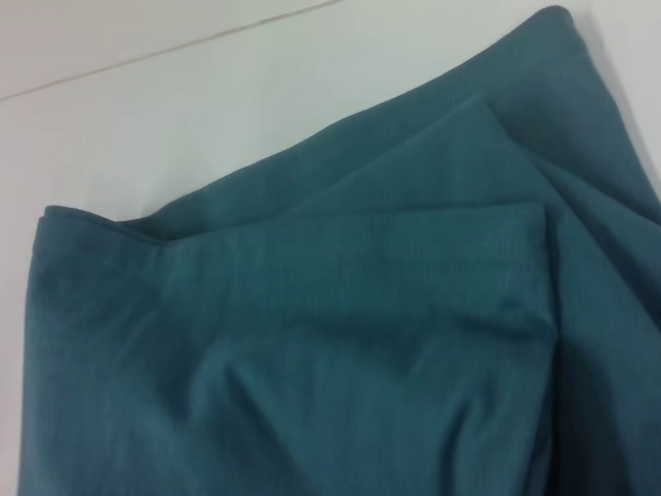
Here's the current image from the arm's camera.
In this image, the depth of point x=136, y=42 is roughly 40.0 cm.
In this image, the depth of point x=36, y=116 is roughly 42.8 cm.
In this image, the depth of point x=152, y=122 is roughly 36.6 cm.
